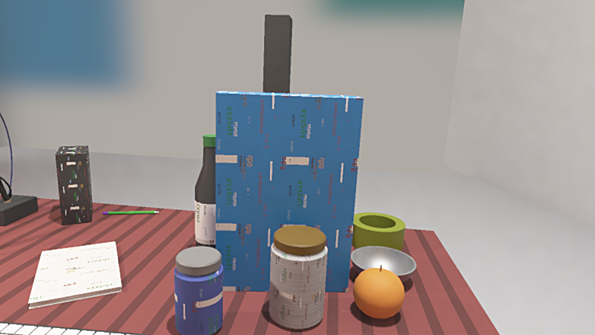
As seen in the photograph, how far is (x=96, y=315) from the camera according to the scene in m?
0.537

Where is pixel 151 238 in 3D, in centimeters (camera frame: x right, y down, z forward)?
(-30.2, 14.7, 79.3)

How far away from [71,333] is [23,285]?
20.0 cm

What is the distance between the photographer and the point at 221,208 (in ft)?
1.915

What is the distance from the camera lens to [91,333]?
475mm

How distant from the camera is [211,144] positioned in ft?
2.172

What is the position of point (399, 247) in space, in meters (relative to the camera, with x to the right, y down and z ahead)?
(0.204, 0.162, 0.791)

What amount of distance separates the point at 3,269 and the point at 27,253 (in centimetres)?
6.1

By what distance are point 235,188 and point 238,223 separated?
56 mm

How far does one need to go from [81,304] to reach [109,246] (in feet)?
0.595

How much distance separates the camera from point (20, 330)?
47.1 cm

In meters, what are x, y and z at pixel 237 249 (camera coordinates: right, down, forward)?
(-0.093, 0.127, 0.601)

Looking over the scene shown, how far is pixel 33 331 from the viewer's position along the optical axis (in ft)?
1.557

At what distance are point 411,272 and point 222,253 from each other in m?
0.304

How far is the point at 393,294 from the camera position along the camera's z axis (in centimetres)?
54.2

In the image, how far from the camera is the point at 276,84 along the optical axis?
1848 mm

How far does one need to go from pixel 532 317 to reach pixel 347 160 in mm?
2029

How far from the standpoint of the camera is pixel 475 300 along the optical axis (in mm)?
632
